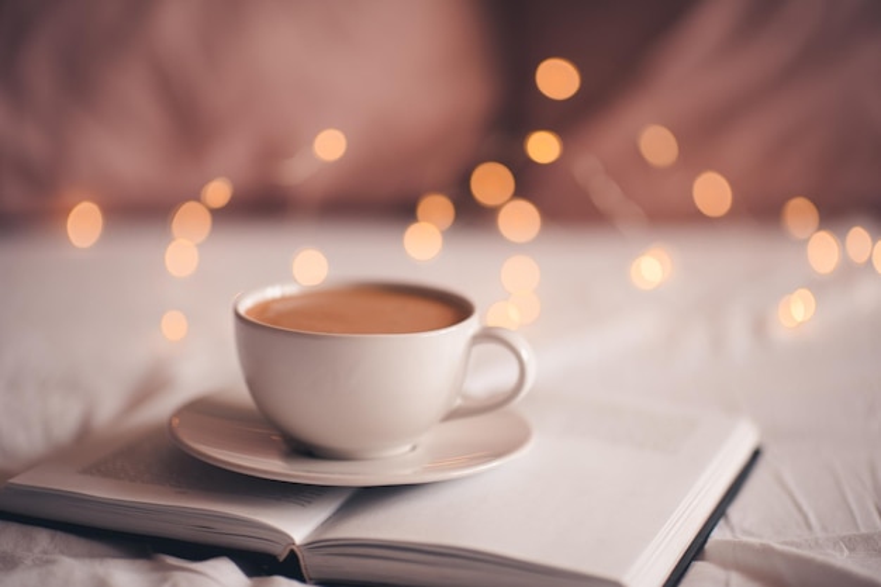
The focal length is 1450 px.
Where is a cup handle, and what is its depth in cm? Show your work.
Location: (518, 384)
Edges: (476, 414), (521, 337)
Span in pixels = sqrt((521 - 476)^2 + (414 - 337)^2) = 89 px
True span ≈ 3.7 cm
Distance = focal length * true span / span in pixels = 1450 * 3.7 / 89 = 60.3 cm
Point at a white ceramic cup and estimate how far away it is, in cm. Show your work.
Location: (366, 376)
Edges: (245, 376), (532, 376)
Span in pixels = 532 - 245 = 287 px
True span ≈ 11.4 cm
Distance = focal length * true span / span in pixels = 1450 * 11.4 / 287 = 57.6 cm
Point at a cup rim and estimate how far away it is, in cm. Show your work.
Location: (294, 289)
Edges: (232, 303), (474, 306)
Span in pixels = sqrt((474 - 232)^2 + (306 - 303)^2) = 242 px
True span ≈ 10.3 cm
Distance = focal length * true span / span in pixels = 1450 * 10.3 / 242 = 61.7 cm
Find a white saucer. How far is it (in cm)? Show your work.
Location: (279, 463)
Edges: (172, 435), (518, 452)
Span in pixels = sqrt((518 - 172)^2 + (452 - 435)^2) = 346 px
True span ≈ 14.1 cm
Distance = focal length * true span / span in pixels = 1450 * 14.1 / 346 = 59.1 cm
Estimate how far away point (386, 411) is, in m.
0.574
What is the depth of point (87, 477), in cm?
56.6
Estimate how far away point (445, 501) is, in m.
0.559
